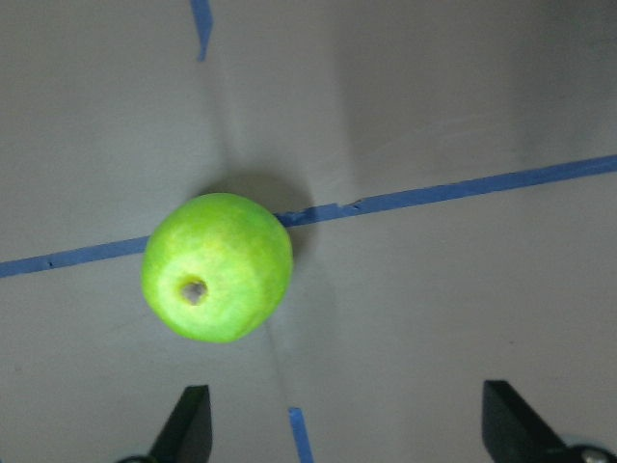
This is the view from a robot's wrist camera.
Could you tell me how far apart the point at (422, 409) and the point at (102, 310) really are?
201 millimeters
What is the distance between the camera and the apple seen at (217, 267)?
199 millimeters
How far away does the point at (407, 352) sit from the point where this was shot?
263 millimeters
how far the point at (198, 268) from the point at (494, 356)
179 millimeters
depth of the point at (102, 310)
262 millimeters
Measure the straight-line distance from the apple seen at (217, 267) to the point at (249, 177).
57 millimeters
